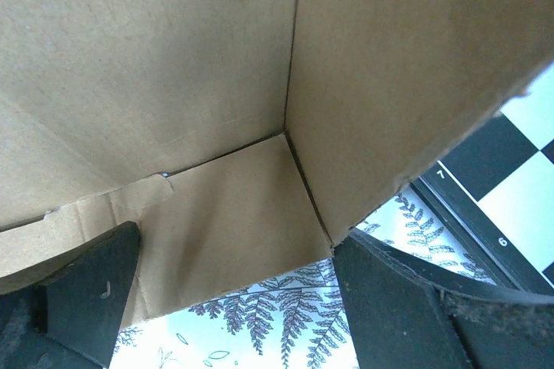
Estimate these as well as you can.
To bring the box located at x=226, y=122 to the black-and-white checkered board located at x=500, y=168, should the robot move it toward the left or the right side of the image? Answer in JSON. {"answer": "right"}
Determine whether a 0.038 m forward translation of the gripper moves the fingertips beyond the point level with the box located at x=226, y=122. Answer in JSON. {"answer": true}
